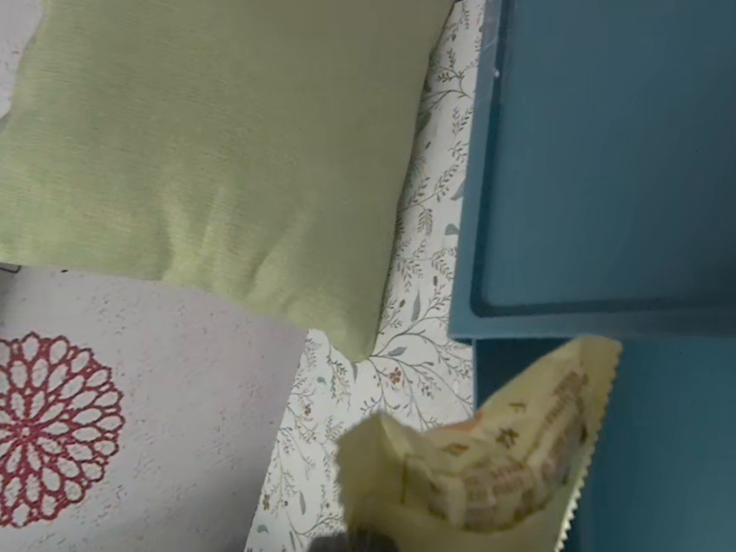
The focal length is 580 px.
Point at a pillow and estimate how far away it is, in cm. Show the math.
Position in the image: (198, 149)
Edge pixels: (33, 37), (413, 131)
Size in pixels = sqrt((413 - 33)^2 + (131 - 37)^2) = 391 px
Actual size ≈ 36.5 cm
Depth = focal length * actual size / size in pixels = 580 * 36.5 / 391 = 54.1 cm
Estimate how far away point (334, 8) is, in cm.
57.6
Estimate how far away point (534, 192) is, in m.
0.192
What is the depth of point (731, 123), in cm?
14.4
